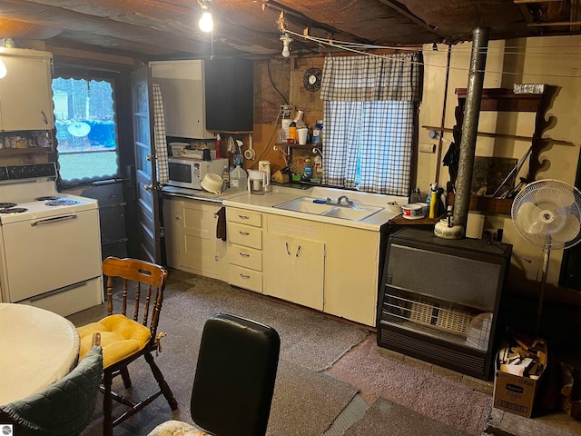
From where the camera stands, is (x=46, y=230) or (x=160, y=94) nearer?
(x=46, y=230)

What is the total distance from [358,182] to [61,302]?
2.63 metres

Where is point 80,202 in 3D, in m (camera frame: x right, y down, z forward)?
(-1.72, -0.13, 3.74)

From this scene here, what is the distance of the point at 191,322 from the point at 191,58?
8.67 feet

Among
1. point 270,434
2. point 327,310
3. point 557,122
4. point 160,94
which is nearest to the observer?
point 270,434

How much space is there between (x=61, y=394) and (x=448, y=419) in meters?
2.04

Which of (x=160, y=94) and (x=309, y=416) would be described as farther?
(x=160, y=94)

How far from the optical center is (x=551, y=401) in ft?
8.55

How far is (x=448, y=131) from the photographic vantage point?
11.2ft

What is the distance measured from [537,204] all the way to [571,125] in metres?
0.67

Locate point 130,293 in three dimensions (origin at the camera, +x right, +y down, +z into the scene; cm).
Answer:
(-142, 67, 407)

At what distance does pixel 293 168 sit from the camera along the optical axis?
4.39 meters

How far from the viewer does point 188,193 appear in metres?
4.36

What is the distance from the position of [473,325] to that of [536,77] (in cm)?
171

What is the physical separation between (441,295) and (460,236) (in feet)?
1.36

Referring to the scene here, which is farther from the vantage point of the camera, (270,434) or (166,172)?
(166,172)

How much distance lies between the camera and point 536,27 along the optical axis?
285cm

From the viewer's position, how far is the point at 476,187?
338 centimetres

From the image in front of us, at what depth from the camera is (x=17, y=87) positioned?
354 centimetres

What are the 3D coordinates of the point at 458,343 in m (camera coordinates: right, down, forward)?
(1.09, 0.81, 2.95)

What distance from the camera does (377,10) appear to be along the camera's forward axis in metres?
2.50

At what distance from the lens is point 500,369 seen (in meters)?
2.62

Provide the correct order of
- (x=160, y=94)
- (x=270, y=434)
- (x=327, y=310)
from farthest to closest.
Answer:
(x=160, y=94) → (x=327, y=310) → (x=270, y=434)
